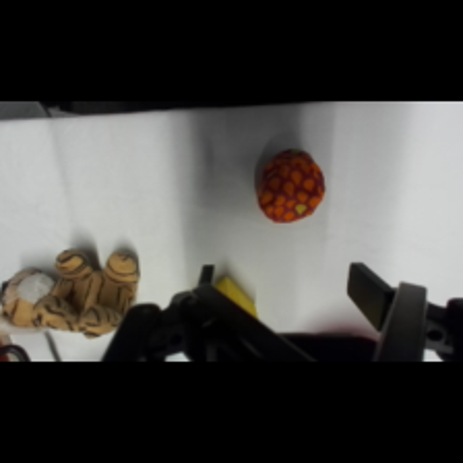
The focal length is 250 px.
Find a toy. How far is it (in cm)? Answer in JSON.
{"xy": [77, 292], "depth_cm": 25.7}
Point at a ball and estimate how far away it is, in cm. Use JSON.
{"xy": [290, 187], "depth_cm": 22.2}
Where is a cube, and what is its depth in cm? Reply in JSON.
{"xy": [238, 294], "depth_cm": 28.7}
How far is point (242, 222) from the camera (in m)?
0.28
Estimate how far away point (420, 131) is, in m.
0.26
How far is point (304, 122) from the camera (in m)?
0.26
